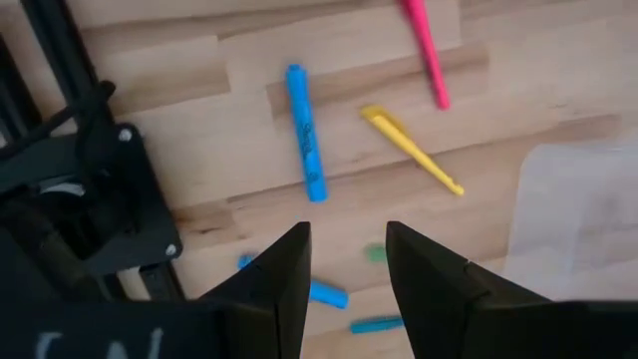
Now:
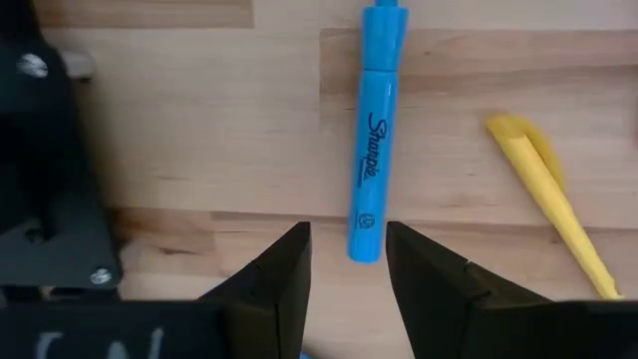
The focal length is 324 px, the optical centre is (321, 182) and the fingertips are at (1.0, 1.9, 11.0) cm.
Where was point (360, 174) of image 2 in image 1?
[303, 153]
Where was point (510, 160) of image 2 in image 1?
[378, 128]
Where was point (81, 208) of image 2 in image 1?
[155, 210]
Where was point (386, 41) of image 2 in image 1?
[299, 86]
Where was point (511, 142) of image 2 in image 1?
[375, 119]
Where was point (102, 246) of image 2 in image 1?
[169, 231]
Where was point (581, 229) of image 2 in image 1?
[427, 157]
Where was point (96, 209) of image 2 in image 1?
[163, 209]
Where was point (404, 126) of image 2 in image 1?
[319, 123]
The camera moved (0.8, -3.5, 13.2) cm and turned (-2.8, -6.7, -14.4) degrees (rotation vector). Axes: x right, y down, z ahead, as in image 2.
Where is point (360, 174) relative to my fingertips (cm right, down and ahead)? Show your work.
Match in image 1: (303, 153)
Lens distortion: small
Without the rotation = (303, 153) rotated by (2.8, 6.7, 14.4) degrees = (350, 138)
Shift in y = 138 - 174 = -36 px
Pixels from centre = 138 - 182 = -44 px
Depth = (focal length * move down - pixels from centre * move ahead) / shift = (324 * (-3.5) - (-44) * 13.2) / (-36) = (-1134 - (-580.8)) / (-36) = -553.2 / (-36) = 15.4 cm
Right of the camera = (x - centre x) * depth / focal length = (360 - 321) * 15.4 / 324 = 1.9 cm
Down from the camera = (y - centre y) * depth / focal length = (174 - 182) * 15.4 / 324 = -0.4 cm
Offset = (right, down, depth) - fingertips = (1.9, -0.4, 15.4) - (1.0, 1.9, 11.0) = (0.9, -2.3, 4.4) cm
Between the fingers? no
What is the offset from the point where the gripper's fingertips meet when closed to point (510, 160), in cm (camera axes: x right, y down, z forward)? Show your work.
Match in image 1: (378, 128)
Lens distortion: small
Without the rotation = (378, 128) rotated by (2.8, 6.7, 14.4) degrees = (433, 131)
Shift in x = 433 - 510 = -77 px
Pixels from centre = 433 - 321 = 112 px
Depth = (focal length * move right - pixels from centre * move ahead) / shift = (324 * 0.8 - 112 * 13.2) / (-77) = (259.2 - 1478.4) / (-77) = -1219.2 / (-77) = 15.8 cm
Right of the camera = (x - centre x) * depth / focal length = (510 - 321) * 15.8 / 324 = 9.2 cm
Down from the camera = (y - centre y) * depth / focal length = (160 - 182) * 15.8 / 324 = -1.1 cm
Offset = (right, down, depth) - fingertips = (9.2, -1.1, 15.8) - (1.0, 1.9, 11.0) = (8.2, -3.0, 4.8) cm
Between the fingers? no
